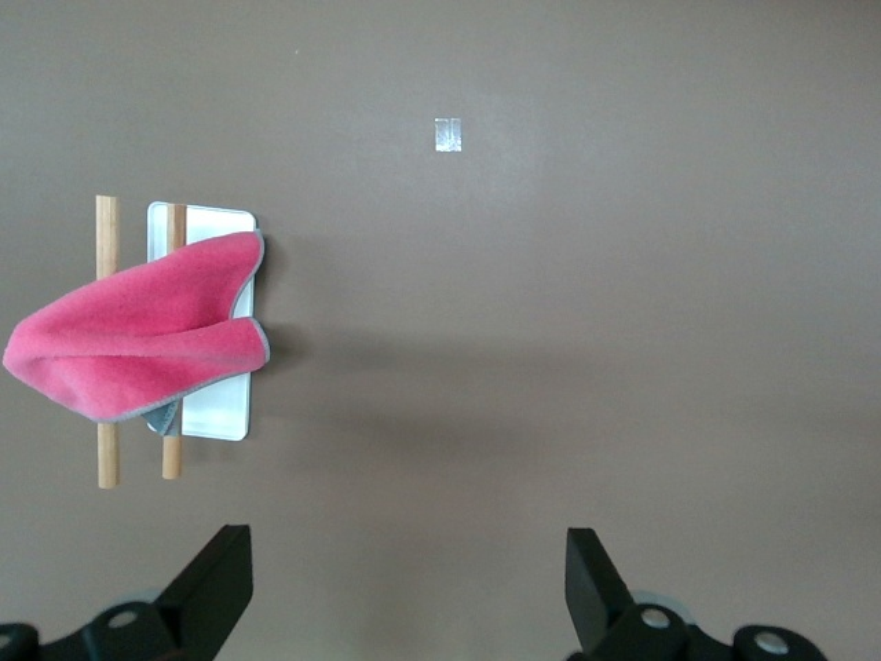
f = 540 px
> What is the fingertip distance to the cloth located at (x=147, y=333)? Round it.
~14 inches
